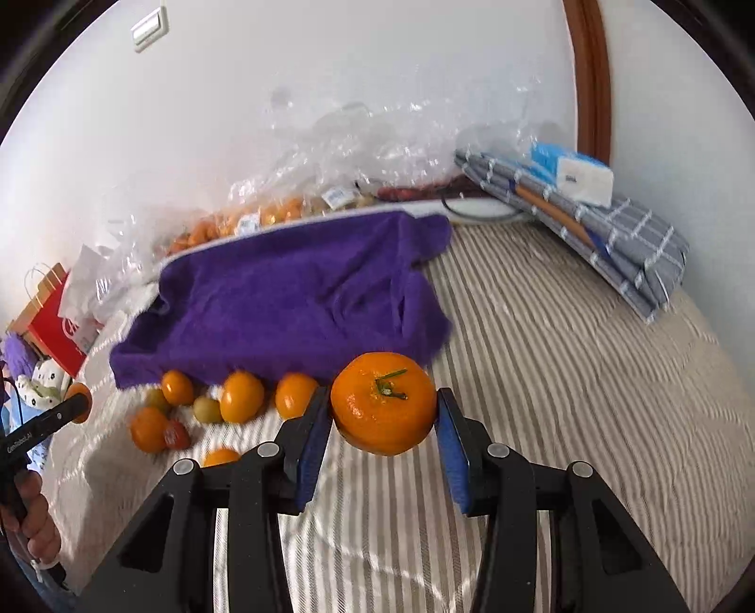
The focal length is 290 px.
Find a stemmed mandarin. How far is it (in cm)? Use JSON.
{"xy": [383, 409], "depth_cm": 10.1}
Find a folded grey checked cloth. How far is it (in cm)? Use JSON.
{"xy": [614, 236], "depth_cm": 19.8}
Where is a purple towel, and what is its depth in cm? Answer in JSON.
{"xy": [293, 293], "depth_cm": 29.2}
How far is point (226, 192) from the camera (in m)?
0.466
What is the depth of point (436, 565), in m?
0.112
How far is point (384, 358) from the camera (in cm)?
11.7
